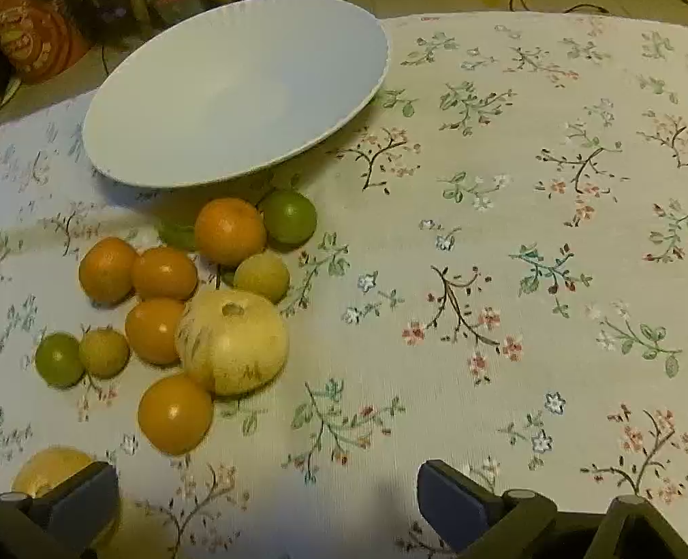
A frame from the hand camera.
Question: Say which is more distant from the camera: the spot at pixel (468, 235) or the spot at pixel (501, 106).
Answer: The spot at pixel (501, 106)

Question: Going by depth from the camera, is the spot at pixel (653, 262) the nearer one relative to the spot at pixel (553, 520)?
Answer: No

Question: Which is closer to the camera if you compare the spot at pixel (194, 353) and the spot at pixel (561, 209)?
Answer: The spot at pixel (194, 353)

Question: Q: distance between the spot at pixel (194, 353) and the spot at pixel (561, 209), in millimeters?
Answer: About 197 millimeters

